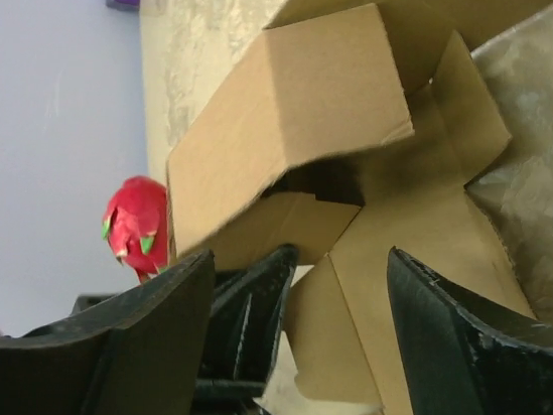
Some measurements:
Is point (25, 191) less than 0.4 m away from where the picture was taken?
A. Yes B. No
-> B. No
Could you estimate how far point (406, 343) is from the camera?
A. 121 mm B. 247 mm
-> A. 121 mm
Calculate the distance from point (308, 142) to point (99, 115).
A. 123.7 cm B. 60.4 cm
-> B. 60.4 cm
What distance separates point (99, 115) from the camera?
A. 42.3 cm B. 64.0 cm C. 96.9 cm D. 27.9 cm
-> B. 64.0 cm
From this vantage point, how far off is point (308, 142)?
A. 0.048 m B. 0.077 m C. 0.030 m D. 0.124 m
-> D. 0.124 m
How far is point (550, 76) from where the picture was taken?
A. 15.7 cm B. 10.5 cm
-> A. 15.7 cm
